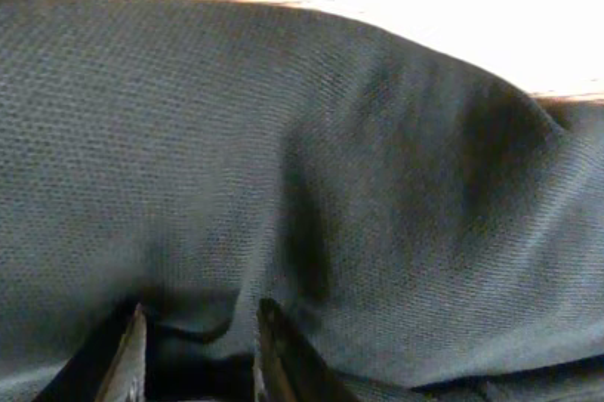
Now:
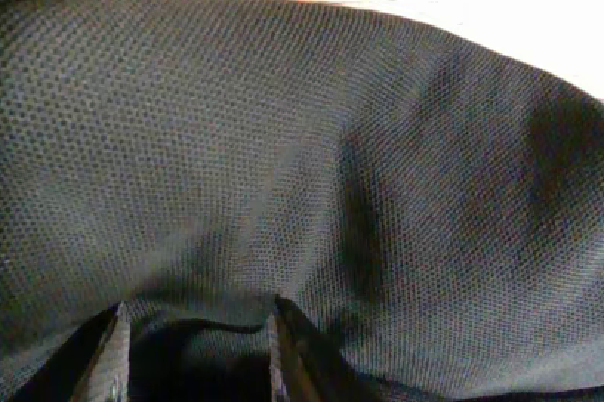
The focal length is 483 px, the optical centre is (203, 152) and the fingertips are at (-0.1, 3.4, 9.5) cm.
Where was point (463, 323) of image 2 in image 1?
[406, 314]
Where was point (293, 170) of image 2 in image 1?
[237, 170]
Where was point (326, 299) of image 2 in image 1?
[276, 296]
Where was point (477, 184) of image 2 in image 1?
[416, 178]
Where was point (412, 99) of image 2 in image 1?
[352, 96]
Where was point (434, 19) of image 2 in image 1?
[372, 19]
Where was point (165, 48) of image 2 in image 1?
[87, 47]
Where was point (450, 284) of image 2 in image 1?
[392, 276]
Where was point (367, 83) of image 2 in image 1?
[305, 80]
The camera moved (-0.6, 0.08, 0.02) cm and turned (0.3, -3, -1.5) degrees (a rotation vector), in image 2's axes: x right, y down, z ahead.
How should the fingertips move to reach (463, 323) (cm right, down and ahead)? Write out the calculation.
Same point in image 1: (406, 314)
Lens distortion: small
Without the rotation = (406, 314) rotated by (-0.3, 3, 1.5) degrees = (432, 326)
Parallax in x = 432 - 463 = -31 px
Pixels from centre = 432 - 203 = 229 px
Depth = (focal length * move right - pixels from centre * move ahead) / parallax = (483 * (-0.6) - 229 * 0.02) / (-31) = (-289.8 - 4.58) / (-31) = -294.38 / (-31) = 9.5 cm
Right of the camera = (x - centre x) * depth / focal length = (463 - 203) * 9.5 / 483 = 5.1 cm
Down from the camera = (y - centre y) * depth / focal length = (323 - 152) * 9.5 / 483 = 3.4 cm
Offset = (right, down, depth) - fingertips = (5.1, 3.4, 9.5) - (-0.1, 3.4, 9.5) = (5.2, 0.0, 0.0) cm
Between the fingers? no
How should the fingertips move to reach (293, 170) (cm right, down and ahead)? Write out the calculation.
Same point in image 1: (237, 170)
Lens distortion: small
Without the rotation = (237, 170) rotated by (-0.3, 3, 1.5) degrees = (262, 174)
Parallax in x = 262 - 293 = -31 px
Pixels from centre = 262 - 203 = 59 px
Depth = (focal length * move right - pixels from centre * move ahead) / parallax = (483 * (-0.6) - 59 * 0.02) / (-31) = (-289.8 - 1.18) / (-31) = -290.98 / (-31) = 9.4 cm
Right of the camera = (x - centre x) * depth / focal length = (293 - 203) * 9.4 / 483 = 1.8 cm
Down from the camera = (y - centre y) * depth / focal length = (170 - 152) * 9.4 / 483 = 0.4 cm
Offset = (right, down, depth) - fingertips = (1.8, 0.4, 9.4) - (-0.1, 3.4, 9.5) = (1.9, -3.0, -0.1) cm
Between the fingers? no
